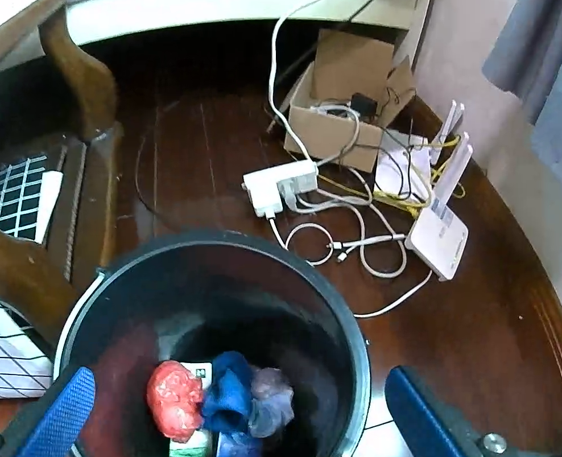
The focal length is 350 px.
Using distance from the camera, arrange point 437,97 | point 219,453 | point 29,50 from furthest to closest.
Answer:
1. point 437,97
2. point 29,50
3. point 219,453

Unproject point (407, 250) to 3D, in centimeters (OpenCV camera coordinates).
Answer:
(23.2, 3.5, 60.8)

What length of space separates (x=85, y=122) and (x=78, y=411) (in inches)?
25.45

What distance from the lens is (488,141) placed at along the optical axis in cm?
64.1

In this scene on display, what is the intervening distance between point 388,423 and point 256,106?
30.20 inches

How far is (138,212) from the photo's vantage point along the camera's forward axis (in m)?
0.619

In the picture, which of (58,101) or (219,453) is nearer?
(219,453)

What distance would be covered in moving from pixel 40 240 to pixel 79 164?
0.182 m

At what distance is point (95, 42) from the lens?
0.605 meters

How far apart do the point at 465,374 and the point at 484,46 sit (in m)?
0.632

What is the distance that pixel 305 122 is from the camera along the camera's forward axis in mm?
679

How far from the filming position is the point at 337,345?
0.273 meters

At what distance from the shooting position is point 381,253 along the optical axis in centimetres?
60.1

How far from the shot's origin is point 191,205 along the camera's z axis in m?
0.638

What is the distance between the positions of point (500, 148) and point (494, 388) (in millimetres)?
461

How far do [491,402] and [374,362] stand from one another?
228mm

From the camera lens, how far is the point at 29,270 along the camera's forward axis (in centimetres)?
24.3

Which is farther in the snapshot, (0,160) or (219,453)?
(0,160)

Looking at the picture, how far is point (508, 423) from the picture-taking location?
1.378 feet

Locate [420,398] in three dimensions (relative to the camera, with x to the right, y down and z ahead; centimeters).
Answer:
(4.1, 4.7, 8.6)

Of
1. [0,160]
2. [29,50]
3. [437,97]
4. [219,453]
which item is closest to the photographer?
[219,453]

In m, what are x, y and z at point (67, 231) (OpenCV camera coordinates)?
(-0.329, -0.001, 0.472)

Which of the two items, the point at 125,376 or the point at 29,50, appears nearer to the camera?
the point at 125,376
